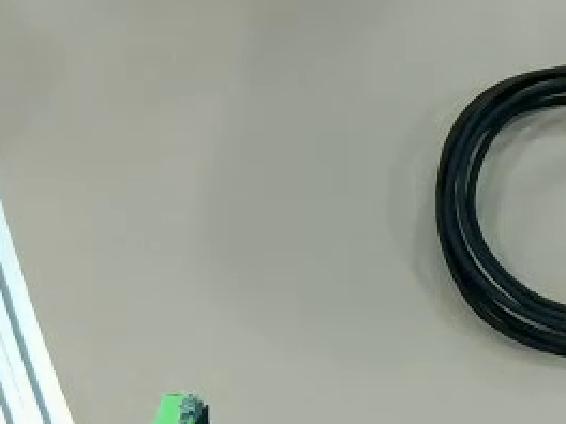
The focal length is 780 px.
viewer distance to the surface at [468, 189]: 371 mm.
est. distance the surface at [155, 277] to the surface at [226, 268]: 39 mm.
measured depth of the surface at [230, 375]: 379 mm.
